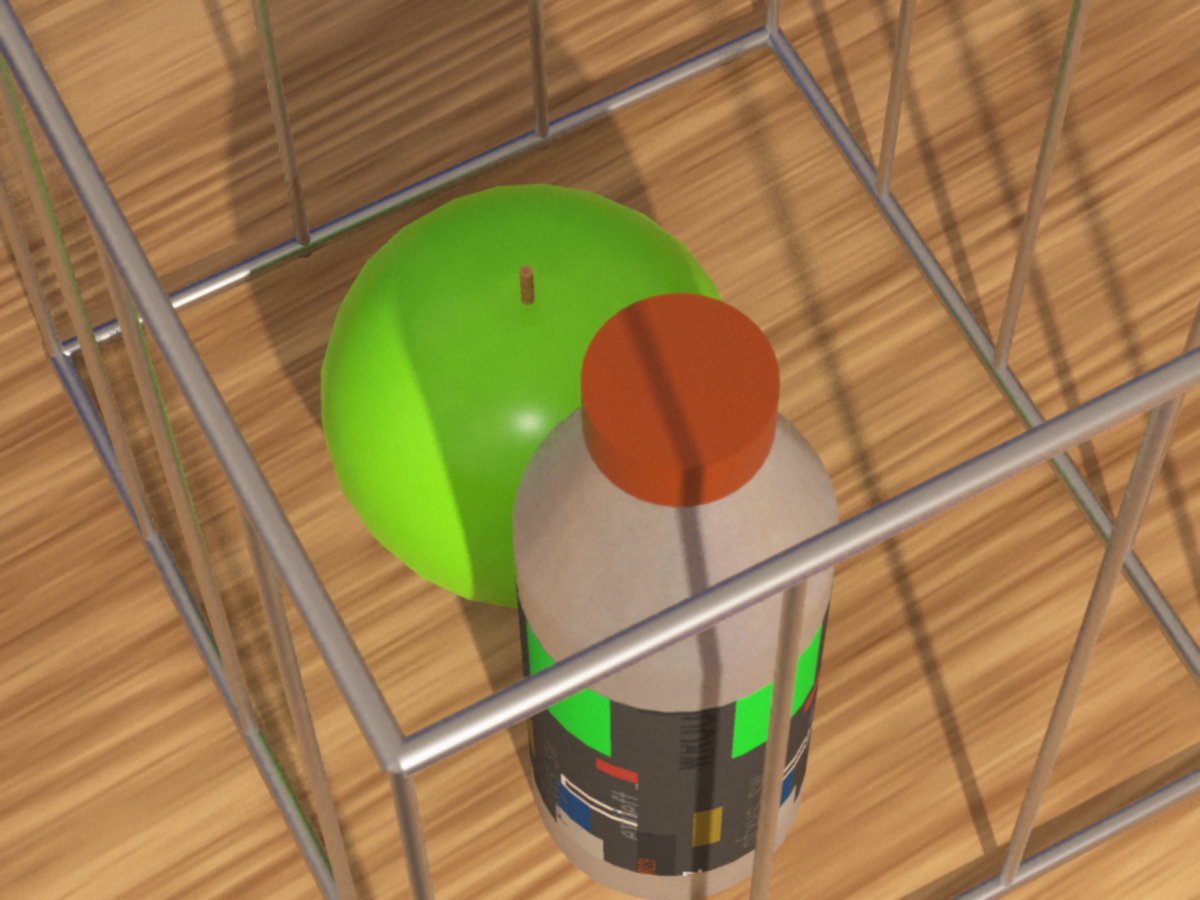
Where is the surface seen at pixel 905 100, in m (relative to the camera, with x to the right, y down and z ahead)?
(0.068, -0.077, 0.674)

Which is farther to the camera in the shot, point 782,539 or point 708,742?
point 708,742

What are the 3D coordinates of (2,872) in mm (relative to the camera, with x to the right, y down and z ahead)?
(-117, 83, 595)

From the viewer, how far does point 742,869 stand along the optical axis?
587 millimetres

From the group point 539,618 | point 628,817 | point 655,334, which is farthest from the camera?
point 628,817

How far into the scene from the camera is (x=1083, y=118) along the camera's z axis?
0.67 m

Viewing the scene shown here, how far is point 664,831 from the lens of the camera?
1.823ft

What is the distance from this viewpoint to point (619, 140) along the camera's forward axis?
0.67 metres

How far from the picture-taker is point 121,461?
58.9 centimetres

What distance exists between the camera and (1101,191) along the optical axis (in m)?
0.66

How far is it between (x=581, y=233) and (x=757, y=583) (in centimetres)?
19.4

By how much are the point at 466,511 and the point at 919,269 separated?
0.14 m

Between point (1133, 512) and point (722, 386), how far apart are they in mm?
64

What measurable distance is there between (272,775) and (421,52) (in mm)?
176

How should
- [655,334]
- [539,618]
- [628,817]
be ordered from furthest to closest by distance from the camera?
1. [628,817]
2. [539,618]
3. [655,334]

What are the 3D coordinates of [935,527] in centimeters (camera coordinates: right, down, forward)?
(6.9, 1.6, 62.7)

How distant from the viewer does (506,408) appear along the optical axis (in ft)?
1.83

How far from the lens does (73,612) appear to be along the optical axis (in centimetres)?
62.0

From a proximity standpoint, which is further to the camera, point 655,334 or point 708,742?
point 708,742

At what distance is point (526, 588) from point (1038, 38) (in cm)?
24.2

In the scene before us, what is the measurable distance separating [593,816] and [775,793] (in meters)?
0.10

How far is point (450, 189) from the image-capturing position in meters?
0.66

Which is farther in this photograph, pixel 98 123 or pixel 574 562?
pixel 98 123
